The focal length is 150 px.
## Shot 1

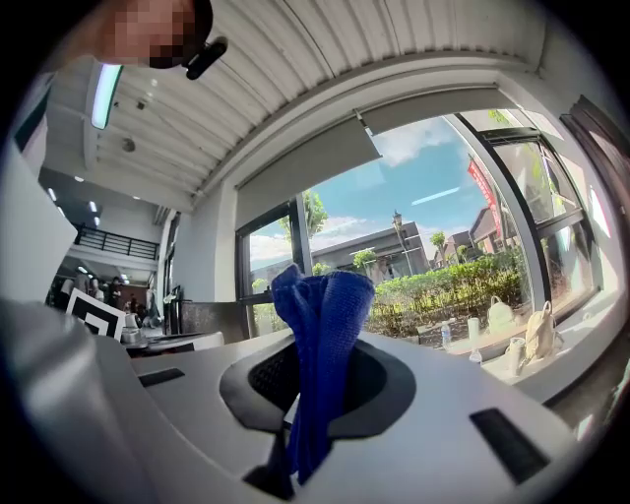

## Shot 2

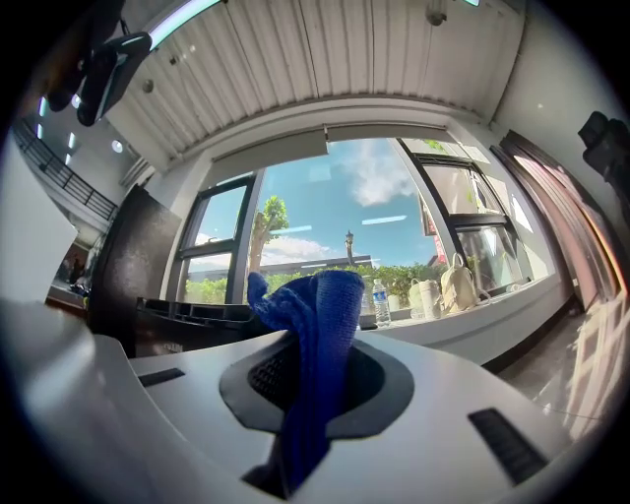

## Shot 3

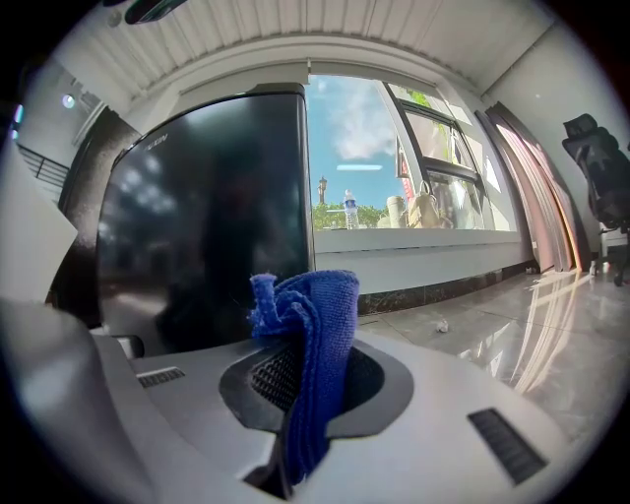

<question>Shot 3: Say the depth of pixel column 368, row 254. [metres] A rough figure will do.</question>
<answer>0.7 m</answer>
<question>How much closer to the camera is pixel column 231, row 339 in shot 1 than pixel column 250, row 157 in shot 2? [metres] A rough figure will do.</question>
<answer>0.9 m</answer>
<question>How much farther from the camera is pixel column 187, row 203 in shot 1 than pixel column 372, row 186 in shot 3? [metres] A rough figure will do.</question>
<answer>0.9 m</answer>
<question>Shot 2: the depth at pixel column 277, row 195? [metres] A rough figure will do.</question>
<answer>1.4 m</answer>
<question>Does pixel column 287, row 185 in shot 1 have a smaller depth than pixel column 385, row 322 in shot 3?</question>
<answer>No</answer>
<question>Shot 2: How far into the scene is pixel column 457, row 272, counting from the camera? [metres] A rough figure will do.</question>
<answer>0.6 m</answer>
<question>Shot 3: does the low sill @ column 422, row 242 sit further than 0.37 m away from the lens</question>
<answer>Yes</answer>
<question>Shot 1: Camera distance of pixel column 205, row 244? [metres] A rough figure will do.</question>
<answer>1.6 m</answer>
